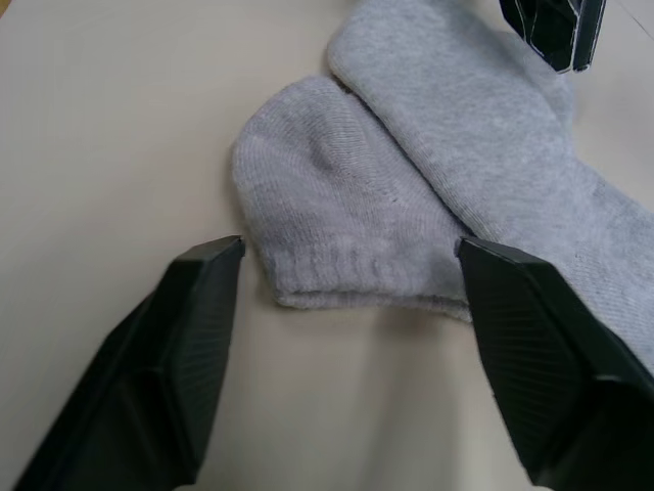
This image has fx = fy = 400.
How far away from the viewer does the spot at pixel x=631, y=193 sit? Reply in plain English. From where the picture was taken, the spot at pixel x=631, y=193 is about 15 centimetres away.
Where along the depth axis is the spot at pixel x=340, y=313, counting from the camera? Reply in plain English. Judging by eye, the spot at pixel x=340, y=313 is 10 centimetres from the camera.
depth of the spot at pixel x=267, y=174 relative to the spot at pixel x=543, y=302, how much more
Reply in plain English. Along the optical axis, the spot at pixel x=267, y=174 is offset behind the spot at pixel x=543, y=302 by 4 centimetres.
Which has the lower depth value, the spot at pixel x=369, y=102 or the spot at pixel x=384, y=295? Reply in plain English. From the camera's viewpoint, the closer of the spot at pixel x=369, y=102 and the spot at pixel x=384, y=295 is the spot at pixel x=384, y=295.
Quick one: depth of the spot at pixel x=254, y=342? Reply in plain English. The range from the camera to the spot at pixel x=254, y=342 is 10 centimetres.
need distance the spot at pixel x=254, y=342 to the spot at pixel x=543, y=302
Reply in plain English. The actual distance between the spot at pixel x=254, y=342 and the spot at pixel x=543, y=302 is close to 6 centimetres.
